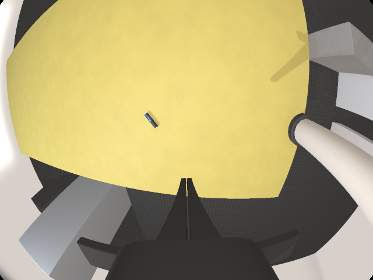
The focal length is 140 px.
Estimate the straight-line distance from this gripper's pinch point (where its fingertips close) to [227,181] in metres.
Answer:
0.28

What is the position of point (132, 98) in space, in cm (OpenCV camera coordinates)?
(-14.0, -10.8, 34.3)

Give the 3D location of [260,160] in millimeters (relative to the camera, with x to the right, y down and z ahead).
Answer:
(205, 56, 360)

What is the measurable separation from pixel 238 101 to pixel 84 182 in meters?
1.94

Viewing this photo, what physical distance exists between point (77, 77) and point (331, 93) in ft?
6.65

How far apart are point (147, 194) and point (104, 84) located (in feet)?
5.54

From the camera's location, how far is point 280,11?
19.8 cm

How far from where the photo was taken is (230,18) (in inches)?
9.26

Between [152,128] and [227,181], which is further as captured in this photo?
[227,181]

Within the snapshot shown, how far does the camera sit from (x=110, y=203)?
137.5 centimetres

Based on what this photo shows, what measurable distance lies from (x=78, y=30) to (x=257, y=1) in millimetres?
527

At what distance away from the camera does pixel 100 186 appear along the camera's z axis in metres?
1.43

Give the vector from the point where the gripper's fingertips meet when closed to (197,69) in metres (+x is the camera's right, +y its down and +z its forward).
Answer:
(0.026, -0.207, 0.133)

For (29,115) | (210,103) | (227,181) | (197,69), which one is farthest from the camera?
(29,115)

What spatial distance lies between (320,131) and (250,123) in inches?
6.85

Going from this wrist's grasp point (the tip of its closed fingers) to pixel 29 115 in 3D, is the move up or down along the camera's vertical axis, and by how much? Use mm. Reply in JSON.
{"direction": "up", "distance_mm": 185}

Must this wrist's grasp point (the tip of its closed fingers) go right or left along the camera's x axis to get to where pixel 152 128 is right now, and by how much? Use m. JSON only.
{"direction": "left", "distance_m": 0.091}

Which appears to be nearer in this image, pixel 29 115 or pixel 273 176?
pixel 273 176

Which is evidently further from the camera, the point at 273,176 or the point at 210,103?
the point at 273,176

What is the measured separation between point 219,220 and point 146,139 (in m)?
1.89

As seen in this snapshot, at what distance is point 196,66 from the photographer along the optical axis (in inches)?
11.57

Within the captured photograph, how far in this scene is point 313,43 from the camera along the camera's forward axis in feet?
2.31

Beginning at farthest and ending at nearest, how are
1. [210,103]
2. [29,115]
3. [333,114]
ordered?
[333,114], [29,115], [210,103]

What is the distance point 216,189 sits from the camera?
41.7cm

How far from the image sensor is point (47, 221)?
2.577 feet

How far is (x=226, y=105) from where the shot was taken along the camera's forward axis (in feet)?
1.05

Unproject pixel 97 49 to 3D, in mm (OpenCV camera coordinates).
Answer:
(-254, -257, 297)
